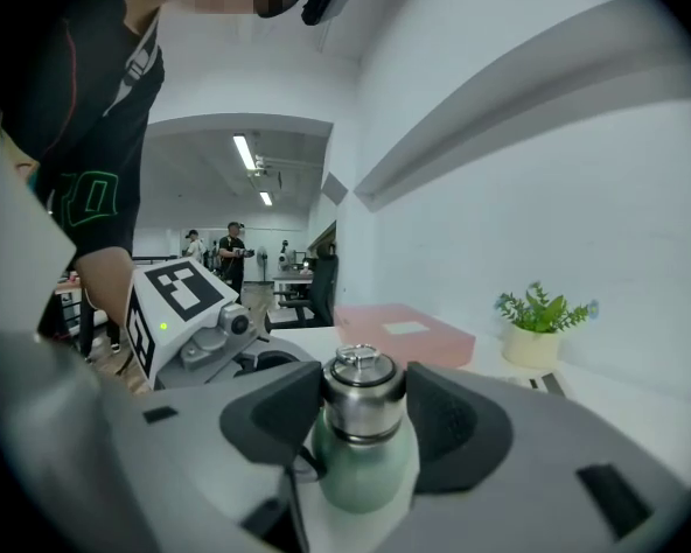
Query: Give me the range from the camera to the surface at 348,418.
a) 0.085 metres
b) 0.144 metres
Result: a
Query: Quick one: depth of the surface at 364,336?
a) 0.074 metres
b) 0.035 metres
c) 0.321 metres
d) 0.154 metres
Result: c
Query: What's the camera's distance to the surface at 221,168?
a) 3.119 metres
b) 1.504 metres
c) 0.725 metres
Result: a
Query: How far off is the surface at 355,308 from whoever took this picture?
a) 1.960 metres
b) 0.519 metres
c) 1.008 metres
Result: b
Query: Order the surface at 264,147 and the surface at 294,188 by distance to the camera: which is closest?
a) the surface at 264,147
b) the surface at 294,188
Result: a
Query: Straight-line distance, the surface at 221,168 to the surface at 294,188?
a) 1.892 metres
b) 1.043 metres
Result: a
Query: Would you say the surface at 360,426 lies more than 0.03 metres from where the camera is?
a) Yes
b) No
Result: a
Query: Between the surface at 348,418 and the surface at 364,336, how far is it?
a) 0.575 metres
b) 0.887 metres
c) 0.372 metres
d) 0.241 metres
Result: d
